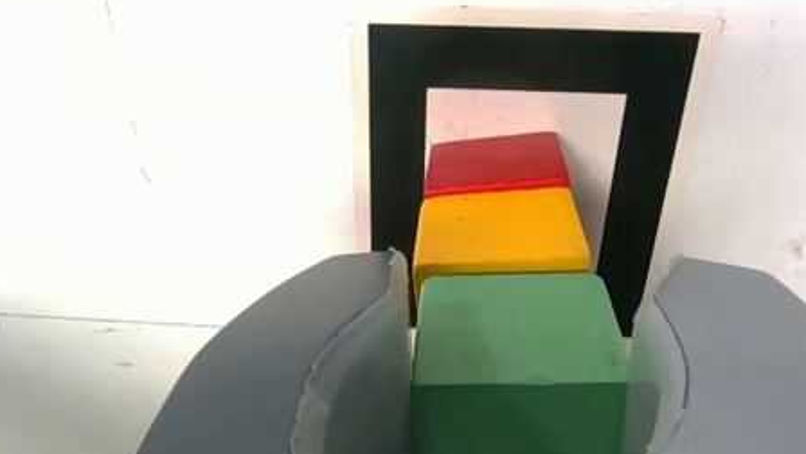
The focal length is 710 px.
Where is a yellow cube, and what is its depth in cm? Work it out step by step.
Location: (515, 231)
Edge pixels: (415, 245), (580, 225)
Apparent span = √((580 − 415)² + (245 − 225)²) = 166 px
Actual span ≈ 4.0 cm
Distance from the camera = focal length × actual span / apparent span = 710 × 4.0 / 166 = 17.1 cm
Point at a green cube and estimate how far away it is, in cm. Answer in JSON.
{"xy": [520, 422], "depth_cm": 12.2}
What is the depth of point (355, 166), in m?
0.23
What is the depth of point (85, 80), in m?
0.22
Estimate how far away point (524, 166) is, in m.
0.20
